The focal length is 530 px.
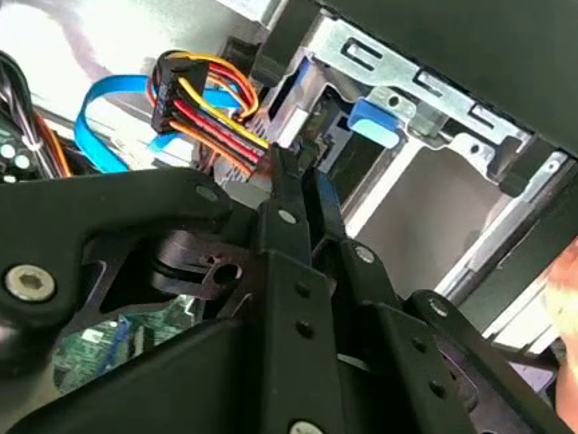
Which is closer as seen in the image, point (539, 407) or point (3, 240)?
point (3, 240)

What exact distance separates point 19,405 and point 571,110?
0.166 m

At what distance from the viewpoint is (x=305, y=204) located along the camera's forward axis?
0.514 feet

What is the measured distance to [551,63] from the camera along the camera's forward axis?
15.6cm

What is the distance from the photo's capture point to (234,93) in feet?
0.720

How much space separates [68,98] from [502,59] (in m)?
0.248

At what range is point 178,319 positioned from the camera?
1.259 ft

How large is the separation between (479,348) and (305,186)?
0.225 feet

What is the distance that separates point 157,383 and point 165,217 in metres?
0.038

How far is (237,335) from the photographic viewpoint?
89 mm

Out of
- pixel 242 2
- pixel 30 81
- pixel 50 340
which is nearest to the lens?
pixel 50 340

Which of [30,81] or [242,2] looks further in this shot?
[30,81]

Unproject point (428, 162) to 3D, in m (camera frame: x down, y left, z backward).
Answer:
(-0.028, -0.071, -0.278)

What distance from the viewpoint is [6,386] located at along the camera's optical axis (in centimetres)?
6.7

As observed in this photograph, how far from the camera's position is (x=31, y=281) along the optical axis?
0.234ft

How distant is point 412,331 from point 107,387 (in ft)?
0.193

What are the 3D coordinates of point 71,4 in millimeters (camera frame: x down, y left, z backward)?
(-117, 120, -284)

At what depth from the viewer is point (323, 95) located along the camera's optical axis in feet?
0.602

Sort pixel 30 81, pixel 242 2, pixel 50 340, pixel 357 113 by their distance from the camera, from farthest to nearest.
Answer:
pixel 30 81 > pixel 357 113 > pixel 242 2 > pixel 50 340

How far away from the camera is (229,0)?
0.453ft

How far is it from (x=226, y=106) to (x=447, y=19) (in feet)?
0.358

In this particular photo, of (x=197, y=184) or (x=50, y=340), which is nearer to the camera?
(x=50, y=340)

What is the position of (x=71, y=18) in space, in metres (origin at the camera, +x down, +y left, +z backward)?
(-0.111, 0.121, -0.287)
